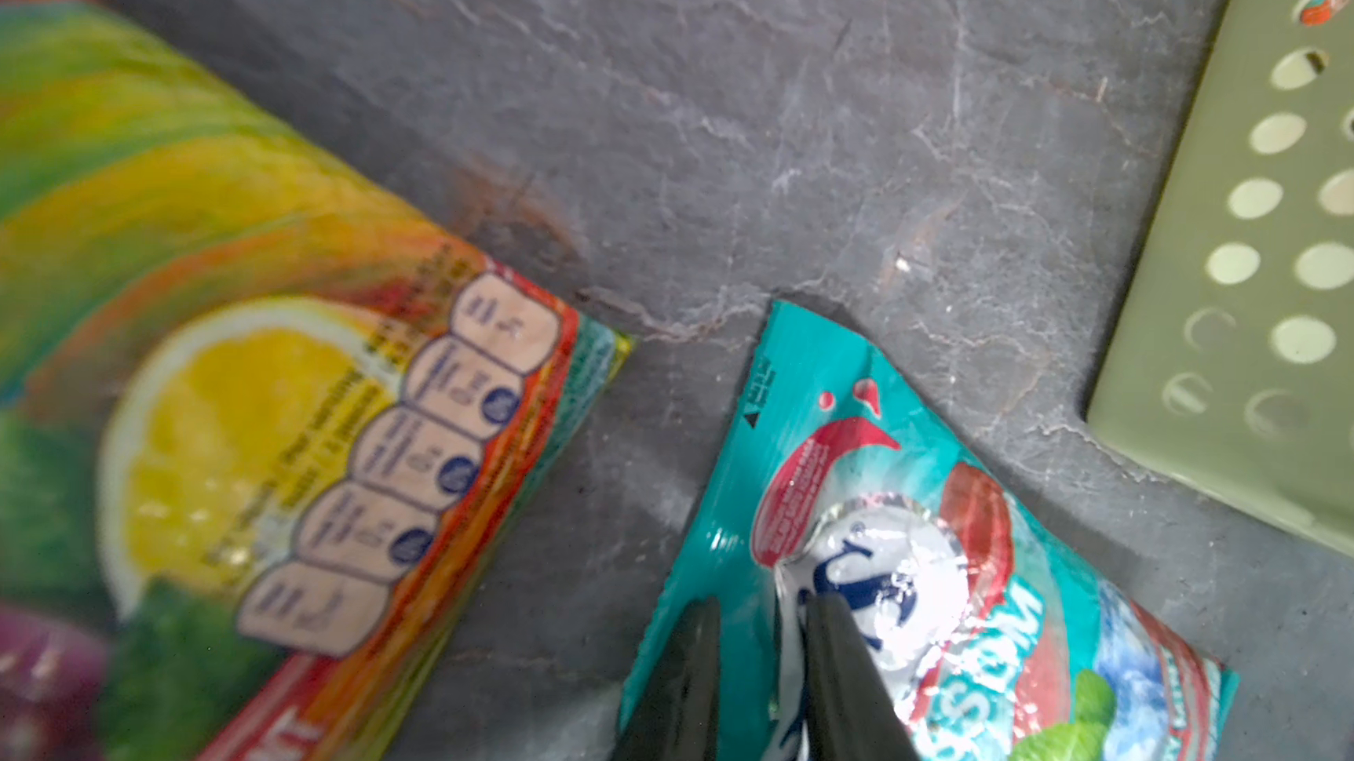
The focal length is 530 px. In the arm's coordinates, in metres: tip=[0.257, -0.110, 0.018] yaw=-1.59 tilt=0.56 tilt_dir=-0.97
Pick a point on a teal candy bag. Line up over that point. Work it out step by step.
Teal candy bag: pixel (1061, 707)
Where the gripper would land: (752, 632)
Gap right in the image ≈ 0.060 m
Gap up in the image ≈ -0.024 m
Image right, in the arm's axes = (cos(yaw), sin(yaw)) = (cos(-1.59), sin(-1.59)) = (-0.019, -1.000)
Image up, in the arm's axes = (-sin(yaw), cos(yaw)) = (1.000, -0.019)
Move = gap right × image right + gap up × image up = 0.060 × (-0.019, -1.000) + (-0.024) × (1.000, -0.019) = (-0.025, -0.060) m
Goal = tip + move = (0.257, -0.110) + (-0.025, -0.060) = (0.232, -0.170) m
Length of the move = √((-0.025)² + (-0.060)²) = 0.065 m
Already lined up (within 0.02 m)? 0.065 ≥ 0.02, so no
